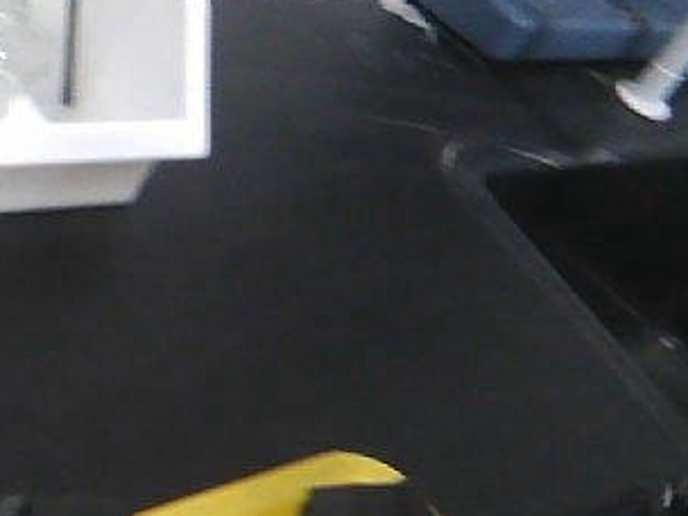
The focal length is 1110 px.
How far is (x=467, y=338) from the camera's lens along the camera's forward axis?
2.049ft

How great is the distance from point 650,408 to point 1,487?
1.246ft

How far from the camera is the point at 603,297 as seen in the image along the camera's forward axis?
1.034 meters

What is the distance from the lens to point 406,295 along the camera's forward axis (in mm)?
628

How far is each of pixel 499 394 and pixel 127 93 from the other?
24.9cm

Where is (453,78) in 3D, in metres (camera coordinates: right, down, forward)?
(0.080, -0.133, 0.843)

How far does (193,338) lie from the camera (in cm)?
52.8

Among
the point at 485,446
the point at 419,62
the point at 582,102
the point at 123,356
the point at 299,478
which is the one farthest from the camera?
the point at 582,102

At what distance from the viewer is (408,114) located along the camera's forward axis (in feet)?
2.549

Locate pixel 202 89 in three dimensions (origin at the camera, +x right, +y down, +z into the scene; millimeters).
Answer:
(-68, -82, 539)

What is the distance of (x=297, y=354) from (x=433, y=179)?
215 mm

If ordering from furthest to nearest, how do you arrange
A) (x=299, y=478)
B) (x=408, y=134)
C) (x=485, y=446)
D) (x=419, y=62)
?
1. (x=419, y=62)
2. (x=408, y=134)
3. (x=485, y=446)
4. (x=299, y=478)

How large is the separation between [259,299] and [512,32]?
1.231 feet

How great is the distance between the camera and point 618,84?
94.9 centimetres

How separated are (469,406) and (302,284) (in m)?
0.107

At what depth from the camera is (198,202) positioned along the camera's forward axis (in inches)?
23.83

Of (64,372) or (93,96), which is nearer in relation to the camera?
(64,372)

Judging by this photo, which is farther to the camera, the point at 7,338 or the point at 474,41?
the point at 474,41

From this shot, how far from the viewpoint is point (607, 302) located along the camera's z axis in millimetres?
1050

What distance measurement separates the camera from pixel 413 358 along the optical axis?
0.590 m

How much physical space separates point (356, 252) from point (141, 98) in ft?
0.512

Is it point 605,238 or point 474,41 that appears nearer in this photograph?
point 474,41

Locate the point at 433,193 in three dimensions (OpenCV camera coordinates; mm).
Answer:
(56, -40, 716)
